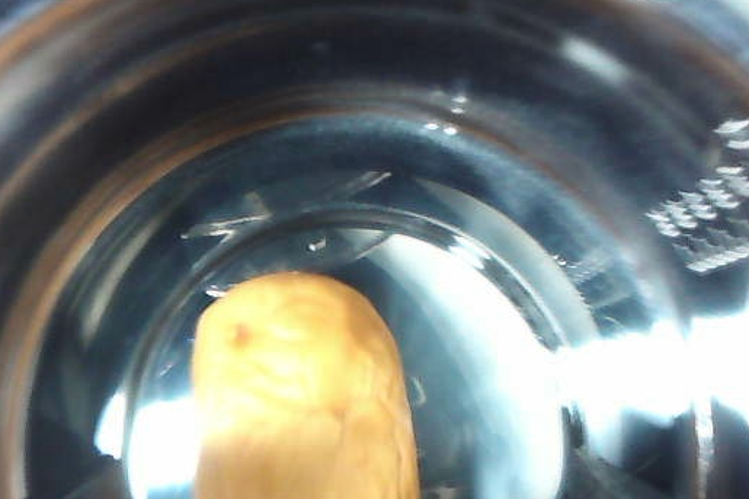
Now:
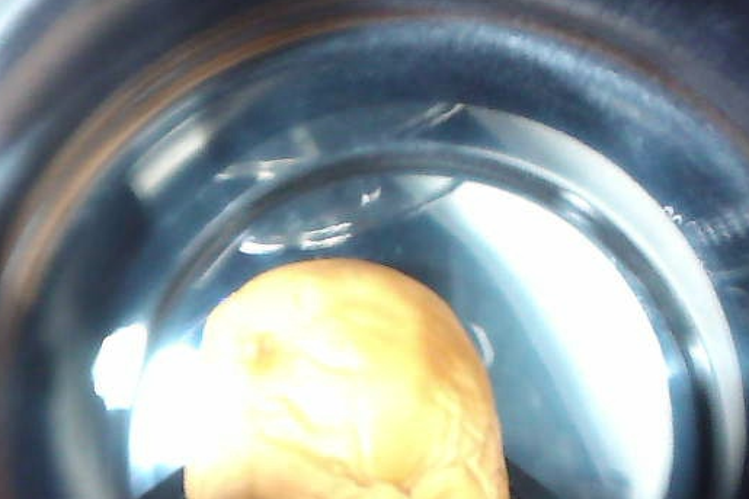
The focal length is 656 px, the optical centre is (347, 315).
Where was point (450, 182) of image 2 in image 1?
[381, 234]
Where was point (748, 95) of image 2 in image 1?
[590, 169]
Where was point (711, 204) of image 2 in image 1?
[572, 250]
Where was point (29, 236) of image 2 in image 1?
[43, 277]
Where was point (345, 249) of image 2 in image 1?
hidden
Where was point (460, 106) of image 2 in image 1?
[388, 174]
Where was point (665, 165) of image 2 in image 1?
[535, 220]
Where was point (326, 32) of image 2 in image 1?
[283, 119]
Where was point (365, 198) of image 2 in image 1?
[313, 247]
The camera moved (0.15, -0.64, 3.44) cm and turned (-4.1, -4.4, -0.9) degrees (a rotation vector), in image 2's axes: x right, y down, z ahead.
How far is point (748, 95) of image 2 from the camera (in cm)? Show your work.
Same point in image 1: (590, 169)
Lens distortion: small
Without the rotation = (590, 169) rotated by (4.1, 4.4, 0.9) degrees = (657, 118)
Disparity in x = 657 - 748 = -91 px
Pixels from centre = 657 - 347 = 310 px
Depth = (focal length * move right - pixels from centre * move ahead) / disparity = (656 * 0.15 - 310 * 3.44) / (-91) = (98.4 - 1066.4) / (-91) = -968 / (-91) = 10.6 cm
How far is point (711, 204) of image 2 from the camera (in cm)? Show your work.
Same point in image 1: (572, 250)
Lens distortion: small
Without the rotation = (572, 250) rotated by (4.1, 4.4, 0.9) degrees = (634, 204)
Disparity in x = 634 - 711 = -77 px
Pixels from centre = 634 - 347 = 287 px
Depth = (focal length * move right - pixels from centre * move ahead) / disparity = (656 * 0.15 - 287 * 3.44) / (-77) = (98.4 - 987.28) / (-77) = -888.88 / (-77) = 11.5 cm
